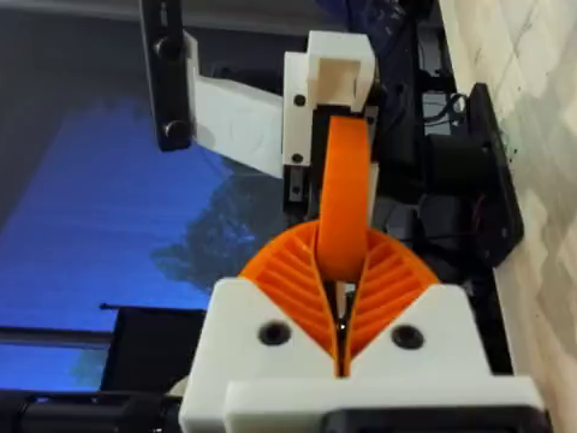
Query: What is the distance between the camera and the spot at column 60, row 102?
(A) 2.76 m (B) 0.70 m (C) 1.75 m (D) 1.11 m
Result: A
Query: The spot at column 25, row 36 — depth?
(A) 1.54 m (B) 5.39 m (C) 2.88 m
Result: C
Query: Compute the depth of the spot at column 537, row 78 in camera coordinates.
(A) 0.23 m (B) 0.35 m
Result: B
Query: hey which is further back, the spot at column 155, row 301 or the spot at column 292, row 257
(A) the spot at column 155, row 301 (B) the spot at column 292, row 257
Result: A
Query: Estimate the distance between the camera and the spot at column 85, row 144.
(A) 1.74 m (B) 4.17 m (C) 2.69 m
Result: C
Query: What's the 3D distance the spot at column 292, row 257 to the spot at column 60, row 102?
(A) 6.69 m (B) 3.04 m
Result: B
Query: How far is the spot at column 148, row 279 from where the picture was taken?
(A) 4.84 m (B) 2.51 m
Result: B
